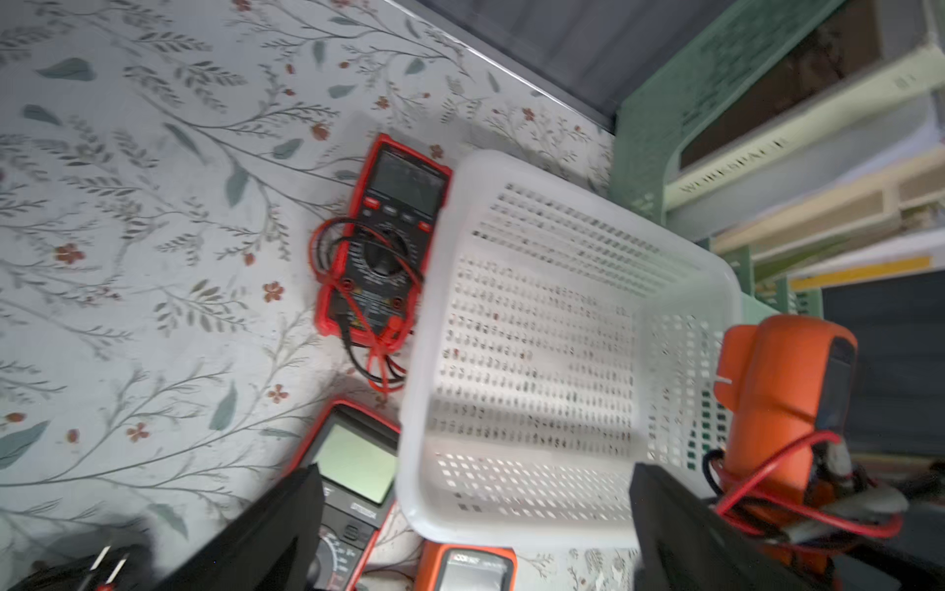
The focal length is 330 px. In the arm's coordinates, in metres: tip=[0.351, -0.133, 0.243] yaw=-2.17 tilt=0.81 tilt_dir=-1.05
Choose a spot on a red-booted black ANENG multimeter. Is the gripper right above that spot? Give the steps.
Red-booted black ANENG multimeter: pixel (349, 442)
Where the gripper would land: (372, 419)
Offset right in the image ≈ -0.017 m
Offset up in the image ≈ -0.014 m
Image right, in the arm's axes = (cos(yaw), sin(yaw)) = (cos(-2.17), sin(-2.17)) = (-0.564, -0.826)
Image up, in the arm's axes = (-sin(yaw), cos(yaw)) = (0.826, -0.564)
Move = offset right × image right + offset up × image up = -0.017 × (-0.564, -0.826) + (-0.014) × (0.826, -0.564) = (-0.002, 0.022) m
New position = tip + move = (0.351, -0.133) + (-0.002, 0.022) = (0.349, -0.111) m
Distance to move = √((-0.002)² + 0.022²) = 0.022 m
Lined up (within 0.02 m)? 0.022 ≥ 0.02, so no
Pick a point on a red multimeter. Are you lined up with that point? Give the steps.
Red multimeter: pixel (398, 198)
Where the gripper would land: (372, 419)
Offset right in the image ≈ 0.007 m
Offset up in the image ≈ 0.173 m
Image right, in the arm's axes = (cos(yaw), sin(yaw)) = (cos(-2.17), sin(-2.17)) = (-0.564, -0.826)
Image up, in the arm's axes = (-sin(yaw), cos(yaw)) = (0.826, -0.564)
Move = offset right × image right + offset up × image up = 0.007 × (-0.564, -0.826) + 0.173 × (0.826, -0.564) = (0.139, -0.103) m
New position = tip + move = (0.351, -0.133) + (0.139, -0.103) = (0.490, -0.236) m
Distance to move = √(0.139² + (-0.103)²) = 0.173 m
Lined up (within 0.02 m)? 0.173 ≥ 0.02, so no
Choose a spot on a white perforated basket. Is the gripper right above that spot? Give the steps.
White perforated basket: pixel (579, 311)
Where the gripper would land: (372, 419)
Offset right in the image ≈ 0.239 m
Offset up in the image ≈ 0.105 m
Image right, in the arm's axes = (cos(yaw), sin(yaw)) = (cos(-2.17), sin(-2.17)) = (-0.564, -0.826)
Image up, in the arm's axes = (-sin(yaw), cos(yaw)) = (0.826, -0.564)
Move = offset right × image right + offset up × image up = 0.239 × (-0.564, -0.826) + 0.105 × (0.826, -0.564) = (-0.048, -0.257) m
New position = tip + move = (0.351, -0.133) + (-0.048, -0.257) = (0.303, -0.390) m
Distance to move = √((-0.048)² + (-0.257)²) = 0.261 m
Lined up (within 0.02 m)? 0.261 ≥ 0.02, so no
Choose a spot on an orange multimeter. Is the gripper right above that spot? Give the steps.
Orange multimeter: pixel (457, 567)
Where the gripper would land: (372, 419)
Offset right in the image ≈ 0.074 m
Offset up in the image ≈ -0.110 m
Image right, in the arm's axes = (cos(yaw), sin(yaw)) = (cos(-2.17), sin(-2.17)) = (-0.564, -0.826)
Image up, in the arm's axes = (-sin(yaw), cos(yaw)) = (0.826, -0.564)
Move = offset right × image right + offset up × image up = 0.074 × (-0.564, -0.826) + (-0.110) × (0.826, -0.564) = (-0.133, 0.001) m
New position = tip + move = (0.351, -0.133) + (-0.133, 0.001) = (0.218, -0.132) m
Distance to move = √((-0.133)² + 0.001²) = 0.133 m
Lined up (within 0.02 m)? 0.133 ≥ 0.02, so no
